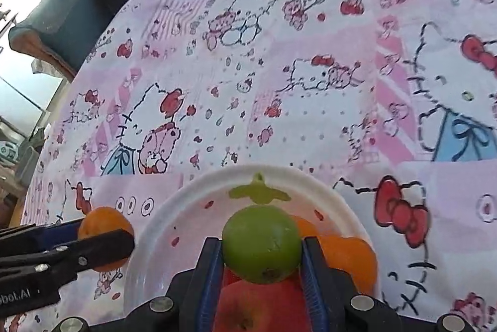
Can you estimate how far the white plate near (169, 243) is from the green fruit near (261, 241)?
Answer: 16.1 cm
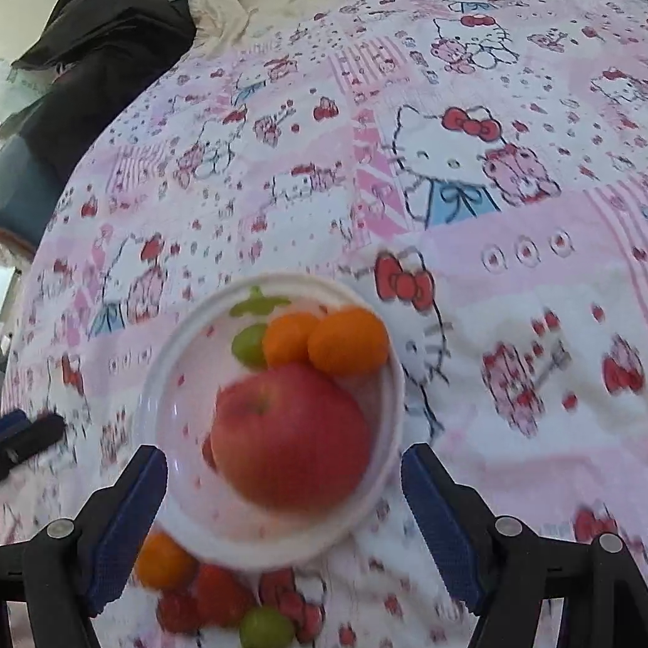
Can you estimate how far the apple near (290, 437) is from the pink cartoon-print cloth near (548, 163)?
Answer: 24.3 cm
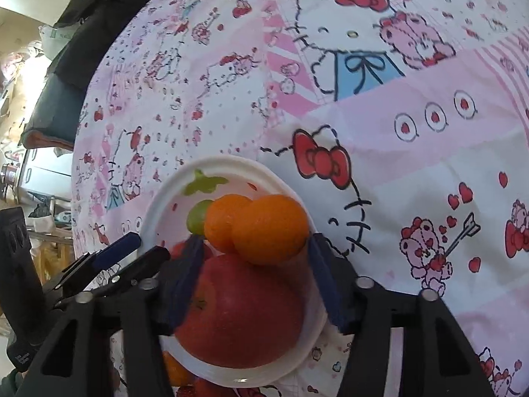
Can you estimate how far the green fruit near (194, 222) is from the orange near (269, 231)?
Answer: 9.5 cm
